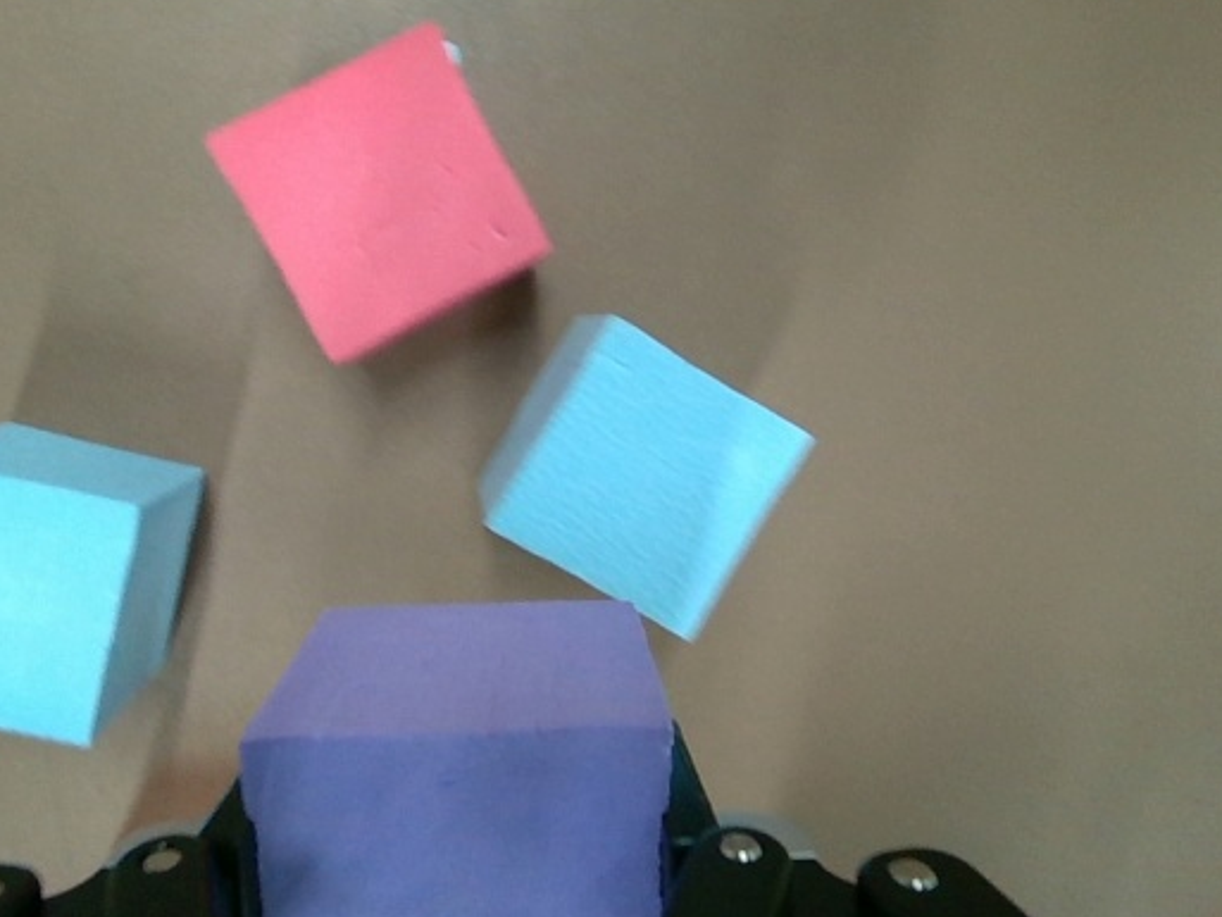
Prompt: width of the red block near (377, 189)? [mm] Tell me briefly.
Response: Looks like 58 millimeters.

Prompt: Checking: how far is the purple block near (453, 803) from my camera right now? [mm] Tell me briefly.
Response: I'd say 124 millimeters.

Prompt: how far away is the red block near (377, 189) from the camera in this shot
[mm] Tell me briefly.
Response: 215 millimeters, roughly.

